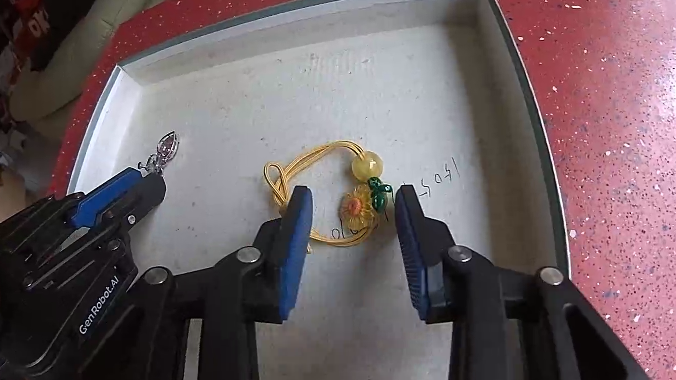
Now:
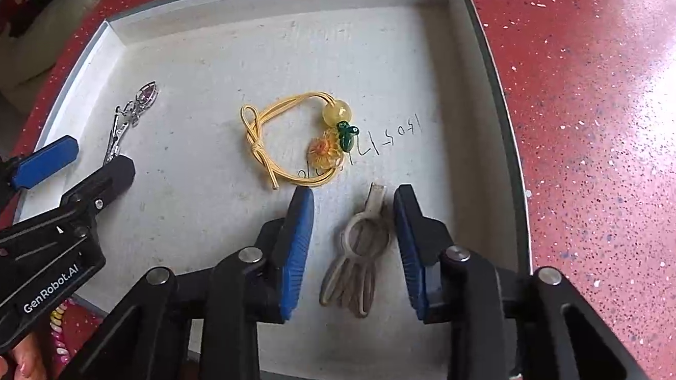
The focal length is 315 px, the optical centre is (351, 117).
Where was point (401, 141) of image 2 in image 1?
[438, 190]
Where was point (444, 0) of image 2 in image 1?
[473, 14]
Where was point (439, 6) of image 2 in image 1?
[468, 22]
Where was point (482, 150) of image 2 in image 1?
[524, 197]
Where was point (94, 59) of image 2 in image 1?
[111, 107]
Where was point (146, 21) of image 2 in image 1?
[159, 63]
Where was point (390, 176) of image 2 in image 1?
hidden
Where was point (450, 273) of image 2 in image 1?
on the gripper
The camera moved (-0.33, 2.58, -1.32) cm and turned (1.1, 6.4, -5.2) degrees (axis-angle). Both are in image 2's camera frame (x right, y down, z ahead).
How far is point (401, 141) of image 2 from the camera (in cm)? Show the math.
In image 1: (438, 190)
Lens distortion: small
With the camera's turn undone = (438, 190) rotated by (-1.1, -6.4, 5.2) degrees = (394, 201)
Disparity in y = 201 - 141 = 60 px
Pixels from centre = 201 - 117 = 84 px
Depth = (focal length · move down - pixels from centre · move ahead) / disparity = (315 · 2.58 - 84 · (-1.32)) / 60 = (812.7 - (-110.88)) / 60 = 923.58 / 60 = 15.4 cm
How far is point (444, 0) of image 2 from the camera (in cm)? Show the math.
In image 1: (473, 14)
Lens distortion: too large to triangulate
Estimated depth ≈ 19.0 cm
